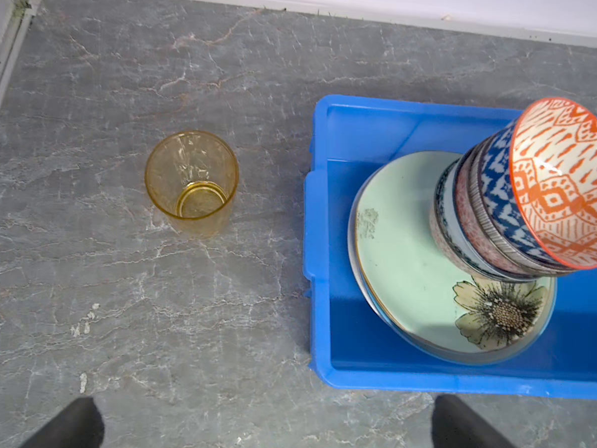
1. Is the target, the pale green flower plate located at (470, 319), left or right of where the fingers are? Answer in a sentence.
The pale green flower plate lies to the gripper's right.
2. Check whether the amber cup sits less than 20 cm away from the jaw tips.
no
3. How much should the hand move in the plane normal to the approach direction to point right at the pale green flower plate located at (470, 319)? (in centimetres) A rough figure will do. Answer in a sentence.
To center the pale green flower plate located at (470, 319) on the tool axis, the gripper moves 21 cm right and 14 cm down.
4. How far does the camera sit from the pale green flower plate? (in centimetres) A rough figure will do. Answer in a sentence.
Seen from the camera, the pale green flower plate lies at a depth of 33 cm.
